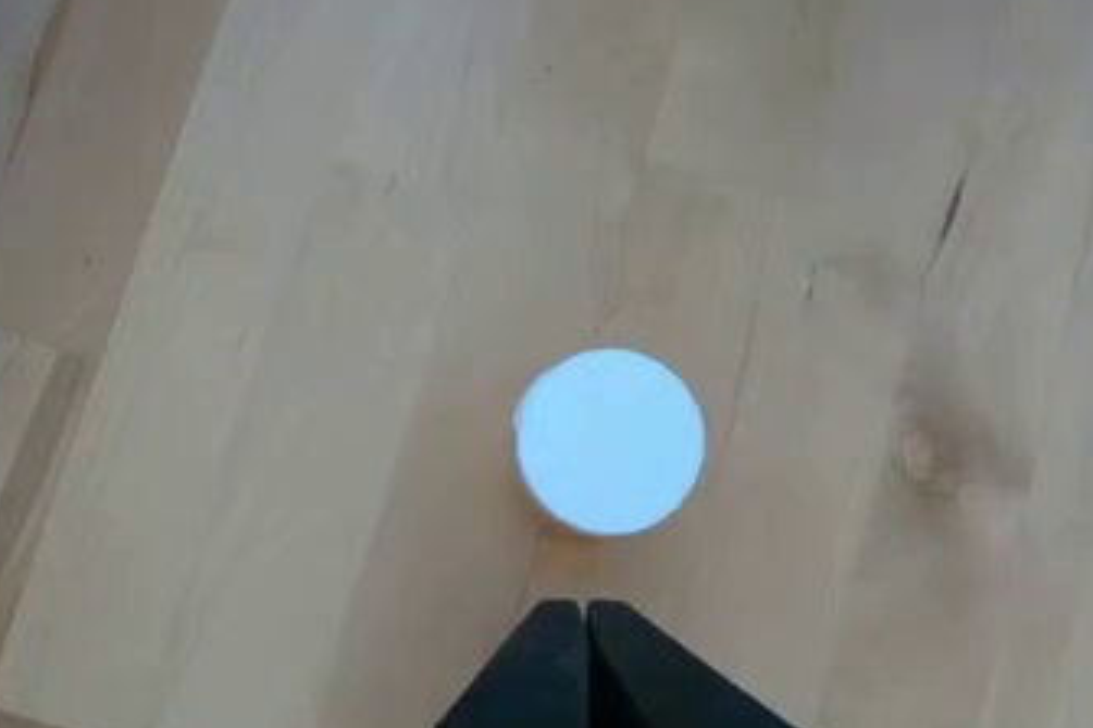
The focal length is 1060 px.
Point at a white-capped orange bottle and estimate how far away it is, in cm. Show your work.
Pixel: (608, 442)
Edge pixels: (515, 448), (707, 434)
Apparent size = √((707 − 515)² + (448 − 434)²) = 193 px
True size ≈ 4.6 cm
Distance = focal length × true size / apparent size = 1060 × 4.6 / 193 = 25.3 cm
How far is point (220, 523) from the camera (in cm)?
31.2
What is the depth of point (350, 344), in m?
0.320
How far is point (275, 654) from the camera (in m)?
0.308
